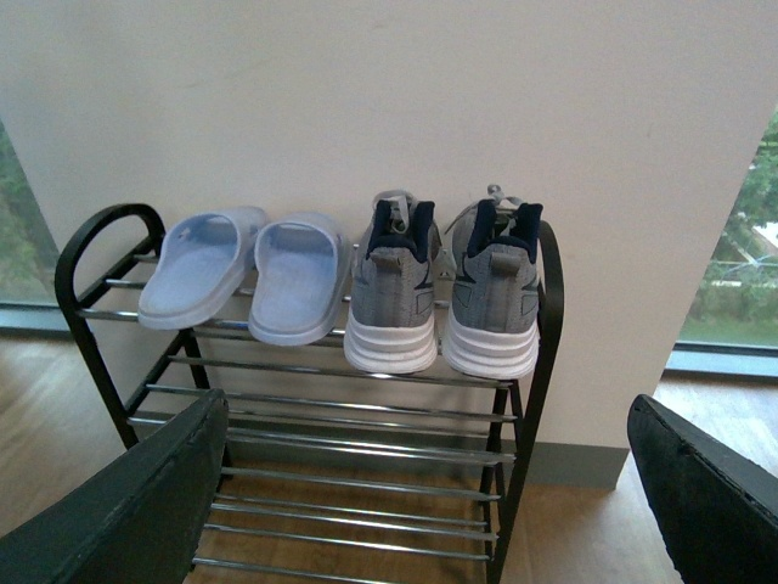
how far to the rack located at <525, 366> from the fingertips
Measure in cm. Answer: It's 31.5 centimetres.
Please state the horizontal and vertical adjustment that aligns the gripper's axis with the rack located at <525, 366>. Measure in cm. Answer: The gripper should go 10.3 centimetres right and 17.8 centimetres down.
